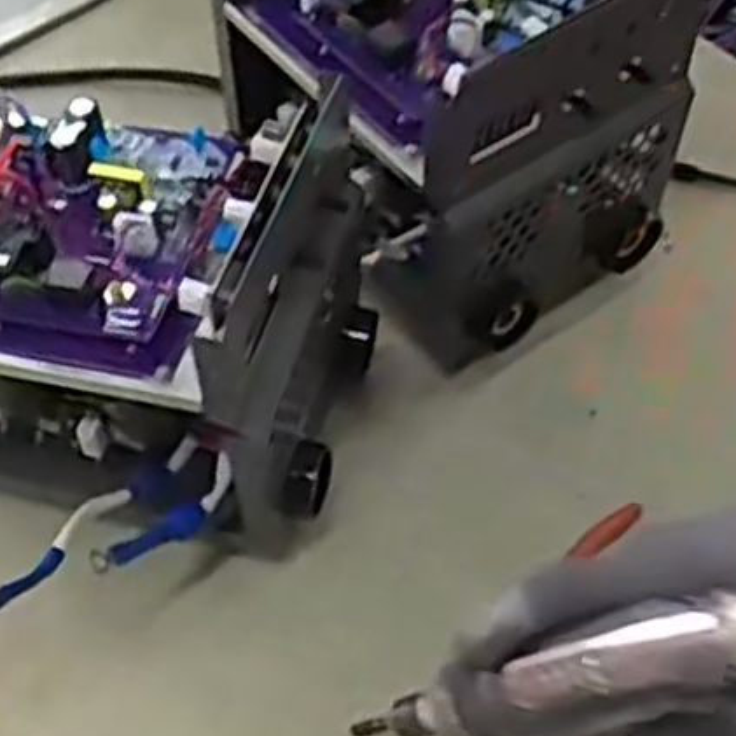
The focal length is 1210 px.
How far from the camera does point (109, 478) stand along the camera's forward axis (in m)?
0.59

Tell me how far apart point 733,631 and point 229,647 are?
0.26 meters

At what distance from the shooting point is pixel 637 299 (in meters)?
0.69

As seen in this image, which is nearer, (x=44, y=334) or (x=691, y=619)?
(x=691, y=619)

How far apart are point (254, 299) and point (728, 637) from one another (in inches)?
8.58

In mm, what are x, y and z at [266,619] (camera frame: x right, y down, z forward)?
(-49, 121, 581)

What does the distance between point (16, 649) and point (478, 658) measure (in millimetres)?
250

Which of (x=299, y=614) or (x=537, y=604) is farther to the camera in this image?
(x=299, y=614)

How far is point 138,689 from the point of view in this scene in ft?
1.87

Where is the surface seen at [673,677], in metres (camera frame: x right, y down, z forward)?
(0.098, 0.100, 0.404)

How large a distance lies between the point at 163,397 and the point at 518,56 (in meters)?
0.21

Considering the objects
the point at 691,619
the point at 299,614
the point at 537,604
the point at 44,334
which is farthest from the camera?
the point at 299,614

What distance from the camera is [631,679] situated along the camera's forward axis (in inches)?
16.19

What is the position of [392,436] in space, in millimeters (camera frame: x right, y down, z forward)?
(12, 35, 629)

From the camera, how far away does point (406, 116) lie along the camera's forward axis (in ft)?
1.91

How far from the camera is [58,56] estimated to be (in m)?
0.81

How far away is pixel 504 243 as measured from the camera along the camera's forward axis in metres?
0.61

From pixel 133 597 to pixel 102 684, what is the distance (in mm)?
46

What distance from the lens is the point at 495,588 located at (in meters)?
0.58

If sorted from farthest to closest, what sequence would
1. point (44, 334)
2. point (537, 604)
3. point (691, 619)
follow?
point (44, 334) → point (537, 604) → point (691, 619)

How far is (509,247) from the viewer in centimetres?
61.0

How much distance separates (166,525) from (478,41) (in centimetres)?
27.2
